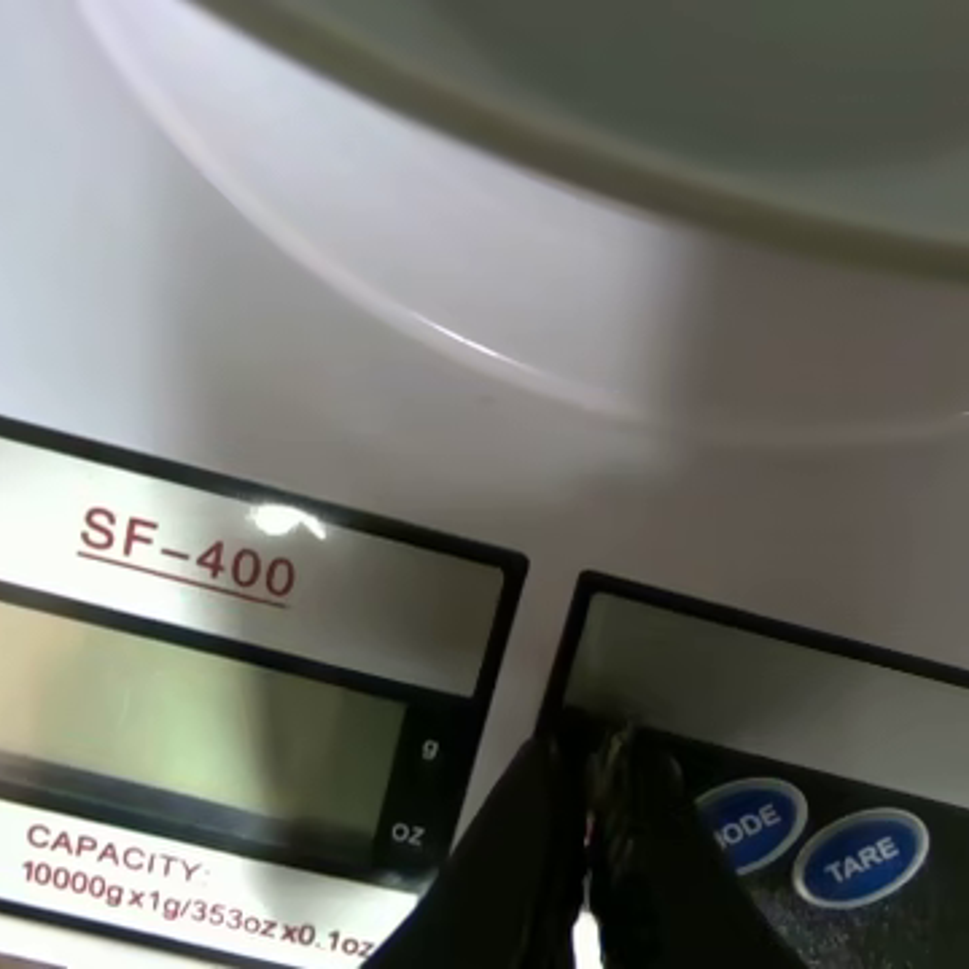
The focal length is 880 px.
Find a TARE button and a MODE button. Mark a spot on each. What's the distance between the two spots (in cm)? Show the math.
TARE button: at (862, 862), depth: about 9.7 cm
MODE button: at (741, 824), depth: about 9.6 cm
Gap across the image: about 1.5 cm
Depth gap = 9.7 - 9.6 = 0.1 cm
Distance = sqrt(gap across the image^2 + depth gap^2) = sqrt(1.5^2 + 0.1^2) = 1.5 cm
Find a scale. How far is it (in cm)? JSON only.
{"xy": [44, 351], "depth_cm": 8.7}
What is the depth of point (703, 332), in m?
0.090
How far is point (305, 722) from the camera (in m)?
0.094
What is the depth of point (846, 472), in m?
0.092
